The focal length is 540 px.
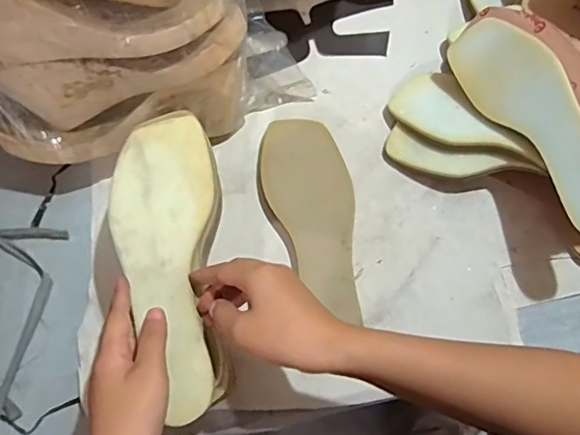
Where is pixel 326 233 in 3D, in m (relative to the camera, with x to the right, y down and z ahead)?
(0.038, 0.014, 0.527)

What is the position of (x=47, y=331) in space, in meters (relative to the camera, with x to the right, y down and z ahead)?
(-0.224, 0.104, 0.554)

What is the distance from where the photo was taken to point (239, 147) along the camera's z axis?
580 mm

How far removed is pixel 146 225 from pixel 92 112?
0.466ft

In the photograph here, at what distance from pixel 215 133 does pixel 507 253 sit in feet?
1.053

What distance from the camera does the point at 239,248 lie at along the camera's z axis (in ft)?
1.833

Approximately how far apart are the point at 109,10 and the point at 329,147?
0.757 feet

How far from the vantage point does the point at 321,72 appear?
1.946ft

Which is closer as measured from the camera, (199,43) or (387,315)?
(199,43)

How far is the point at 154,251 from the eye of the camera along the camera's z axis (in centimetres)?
46.0

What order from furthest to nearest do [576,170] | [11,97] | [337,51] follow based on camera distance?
[337,51], [11,97], [576,170]

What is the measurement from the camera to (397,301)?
52.6 cm

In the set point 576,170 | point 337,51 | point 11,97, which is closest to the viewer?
point 576,170

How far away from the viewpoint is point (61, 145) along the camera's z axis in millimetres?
529

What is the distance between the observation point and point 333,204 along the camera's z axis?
531 millimetres

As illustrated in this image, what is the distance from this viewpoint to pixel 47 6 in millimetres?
431

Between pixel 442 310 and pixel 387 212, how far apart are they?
0.359ft

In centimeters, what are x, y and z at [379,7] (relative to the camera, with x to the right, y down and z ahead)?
(10.7, -24.9, 61.0)

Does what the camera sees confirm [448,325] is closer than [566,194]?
No

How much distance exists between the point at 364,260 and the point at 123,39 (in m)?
0.297

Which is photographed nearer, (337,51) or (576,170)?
(576,170)

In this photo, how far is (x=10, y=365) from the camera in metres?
0.547

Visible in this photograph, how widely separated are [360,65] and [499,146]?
18.9 cm
